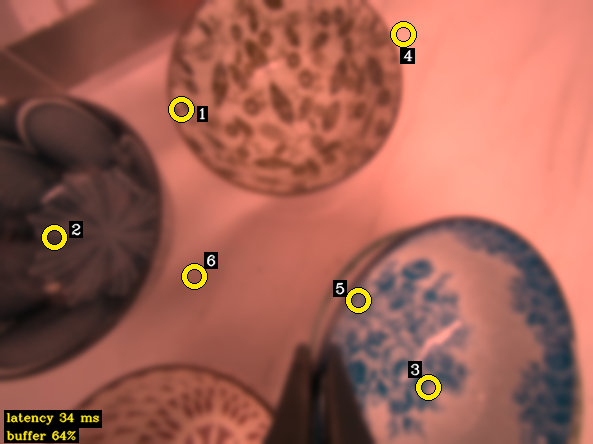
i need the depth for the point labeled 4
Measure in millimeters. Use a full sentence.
The distance between the camera and the point labeled 4 comes out to 193 millimetres.

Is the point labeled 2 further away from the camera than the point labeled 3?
Yes.

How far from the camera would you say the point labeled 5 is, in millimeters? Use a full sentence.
The depth at the point labeled 5 is 120 millimetres.

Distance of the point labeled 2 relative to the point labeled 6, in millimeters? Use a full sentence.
The point labeled 2 lies at a distance from the point labeled 6 of about 80 millimetres.

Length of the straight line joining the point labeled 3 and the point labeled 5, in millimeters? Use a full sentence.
A straight line from the point labeled 3 to the point labeled 5 would be 60 millimetres long.

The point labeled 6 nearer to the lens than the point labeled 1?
No.

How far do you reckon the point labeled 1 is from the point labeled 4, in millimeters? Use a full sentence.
Measured point to point, the point labeled 1 and the point labeled 4 are 178 millimetres apart.

